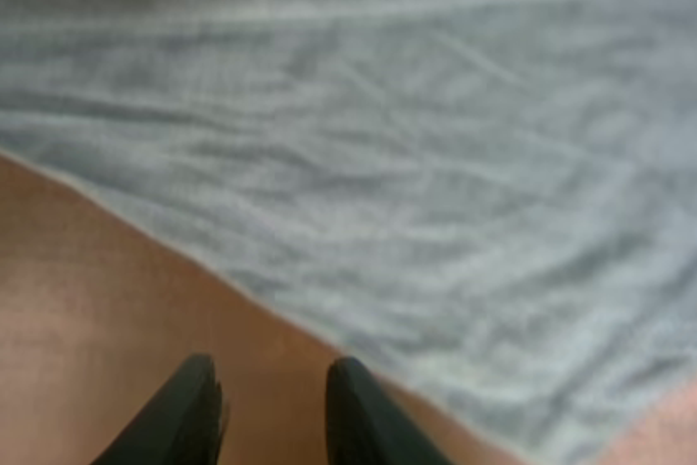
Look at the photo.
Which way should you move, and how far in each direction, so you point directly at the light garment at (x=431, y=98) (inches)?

2.0 inches to the right, then 0.9 inches up

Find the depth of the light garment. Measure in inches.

approximately 6.9 inches

